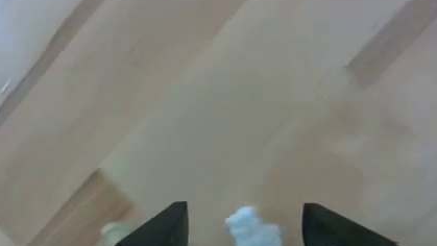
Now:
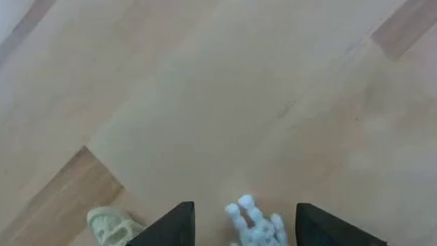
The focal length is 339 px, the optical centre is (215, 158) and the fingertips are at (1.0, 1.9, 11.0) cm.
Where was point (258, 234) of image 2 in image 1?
[256, 240]
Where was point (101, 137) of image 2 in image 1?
[112, 160]
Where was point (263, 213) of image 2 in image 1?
[261, 223]
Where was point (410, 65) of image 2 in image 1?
[378, 94]
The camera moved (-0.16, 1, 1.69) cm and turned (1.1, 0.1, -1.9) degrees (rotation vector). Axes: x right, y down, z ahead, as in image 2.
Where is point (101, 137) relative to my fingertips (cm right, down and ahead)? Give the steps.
Same point in image 1: (112, 160)
Lens distortion: small
Corrected for the turn = (112, 160) rotated by (-1.1, -0.1, 1.9) degrees = (111, 163)
Parallax in y = 163 - 137 = 26 px
Pixels from centre = 163 - 158 = 5 px
Depth = (focal length * move down - pixels from centre * move ahead) / parallax = (339 * 1 - 5 * 1.69) / 26 = (339 - 8.45) / 26 = 330.55 / 26 = 12.7 cm
Right of the camera = (x - centre x) * depth / focal length = (101 - 215) * 12.7 / 339 = -4.3 cm
Down from the camera = (y - centre y) * depth / focal length = (137 - 158) * 12.7 / 339 = -0.8 cm
Offset = (right, down, depth) - fingertips = (-4.3, -0.8, 12.7) - (1.0, 1.9, 11.0) = (-5.3, -2.7, 1.7) cm
Between the fingers? no
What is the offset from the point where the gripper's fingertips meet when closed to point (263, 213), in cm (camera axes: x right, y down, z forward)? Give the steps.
Same point in image 1: (261, 223)
Lens distortion: small
Corrected for the turn = (261, 223) rotated by (-1.1, -0.1, 1.9) degrees = (258, 231)
Parallax in y = 231 - 213 = 18 px
Pixels from centre = 231 - 158 = 73 px
Depth = (focal length * move down - pixels from centre * move ahead) / parallax = (339 * 1 - 73 * 1.69) / 18 = (339 - 123.37) / 18 = 215.63 / 18 = 12.0 cm
Right of the camera = (x - centre x) * depth / focal length = (263 - 215) * 12.0 / 339 = 1.7 cm
Down from the camera = (y - centre y) * depth / focal length = (213 - 158) * 12.0 / 339 = 1.9 cm
Offset = (right, down, depth) - fingertips = (1.7, 1.9, 12.0) - (1.0, 1.9, 11.0) = (0.7, 0.0, 1.0) cm
Between the fingers? maybe
